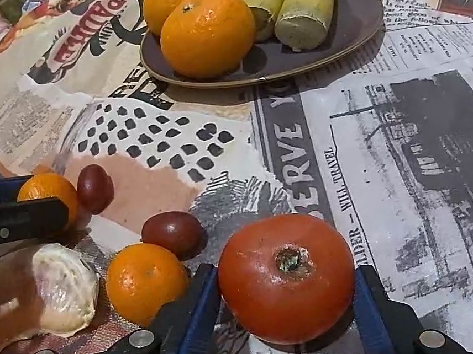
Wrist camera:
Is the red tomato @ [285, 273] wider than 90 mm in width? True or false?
false
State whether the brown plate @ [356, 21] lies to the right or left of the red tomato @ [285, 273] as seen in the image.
right
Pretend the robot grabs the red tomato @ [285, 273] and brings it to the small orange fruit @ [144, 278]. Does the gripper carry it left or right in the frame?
left
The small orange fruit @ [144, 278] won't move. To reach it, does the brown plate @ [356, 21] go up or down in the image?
down
